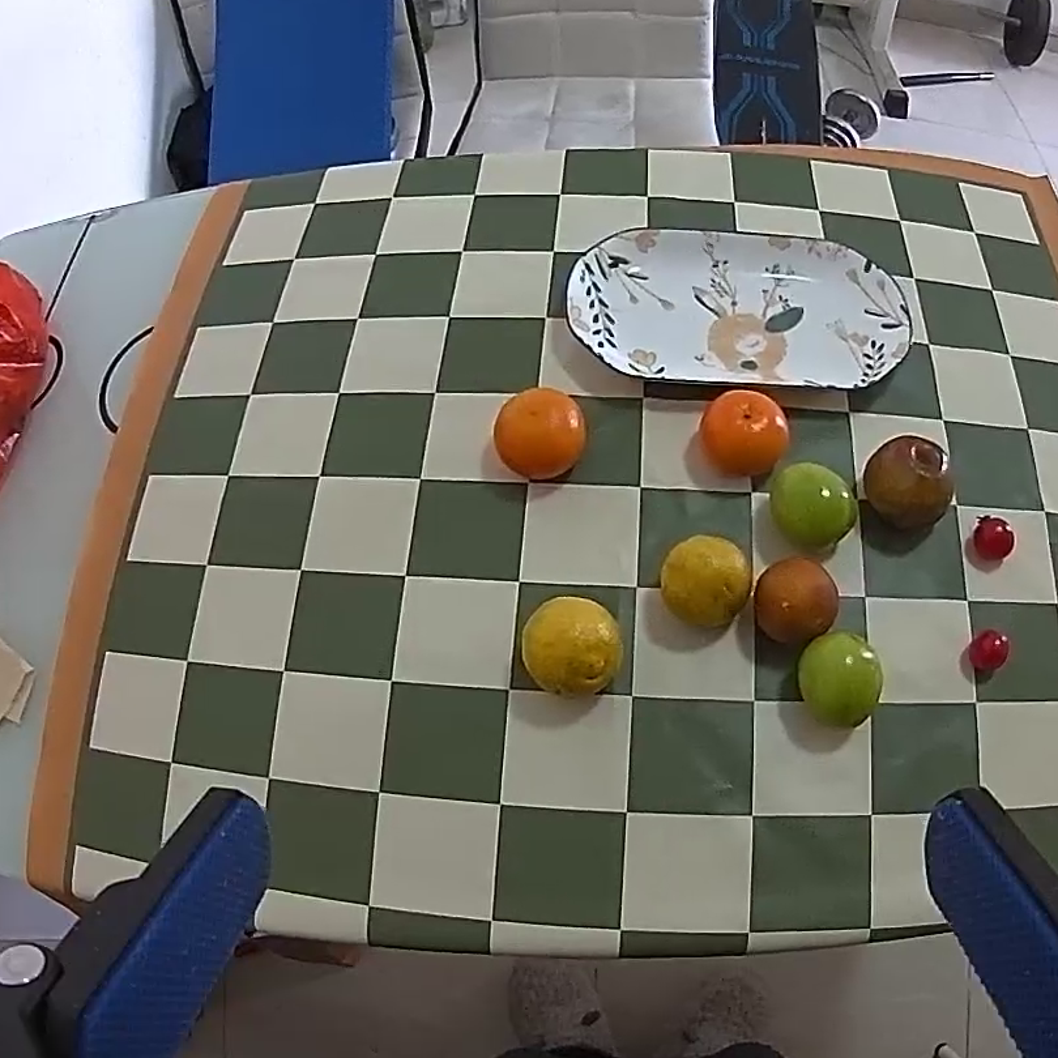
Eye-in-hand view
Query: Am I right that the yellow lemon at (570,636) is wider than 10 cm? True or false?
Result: False.
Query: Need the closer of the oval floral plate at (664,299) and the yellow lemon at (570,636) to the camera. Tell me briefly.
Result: The nearer one is the yellow lemon.
